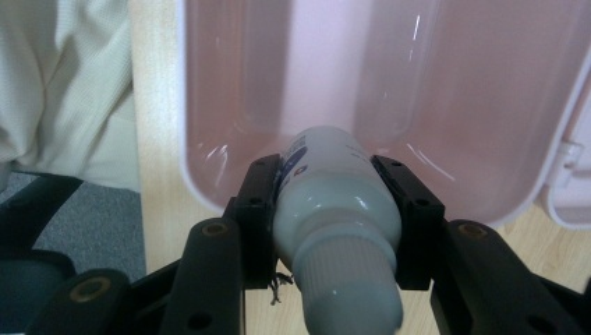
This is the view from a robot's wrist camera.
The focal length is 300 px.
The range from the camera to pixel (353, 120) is 252 millimeters.
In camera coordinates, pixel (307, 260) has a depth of 65 millimeters.
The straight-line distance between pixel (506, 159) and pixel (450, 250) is 138 millimeters.
